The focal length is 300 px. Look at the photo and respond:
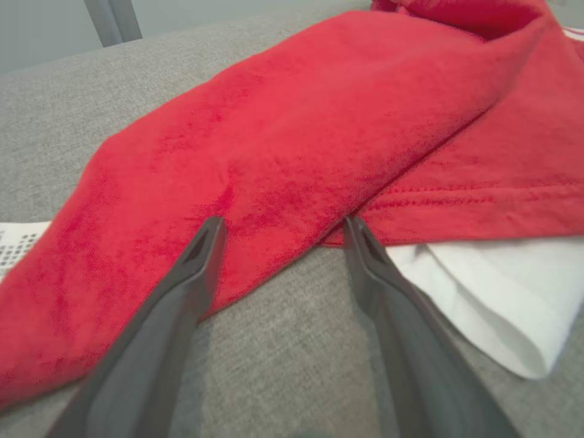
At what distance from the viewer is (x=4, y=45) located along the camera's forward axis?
0.41 meters

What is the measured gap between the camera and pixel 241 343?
0.08m

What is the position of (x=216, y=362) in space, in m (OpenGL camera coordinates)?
(-0.020, -0.039, -0.080)

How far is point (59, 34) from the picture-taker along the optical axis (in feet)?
1.44

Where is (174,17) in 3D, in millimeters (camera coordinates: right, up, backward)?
(-216, 373, -521)

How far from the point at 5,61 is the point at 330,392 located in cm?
64.5

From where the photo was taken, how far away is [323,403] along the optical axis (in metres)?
0.07

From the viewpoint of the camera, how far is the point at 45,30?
424 millimetres

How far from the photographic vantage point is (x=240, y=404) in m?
0.07

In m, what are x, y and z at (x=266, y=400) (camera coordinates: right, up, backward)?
(-0.006, -0.046, -0.075)

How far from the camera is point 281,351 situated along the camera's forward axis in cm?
8.3

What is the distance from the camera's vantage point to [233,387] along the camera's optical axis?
0.08 metres

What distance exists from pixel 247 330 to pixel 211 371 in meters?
0.01

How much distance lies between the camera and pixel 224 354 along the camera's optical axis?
8.2 centimetres

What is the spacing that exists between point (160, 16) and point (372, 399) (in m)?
0.65
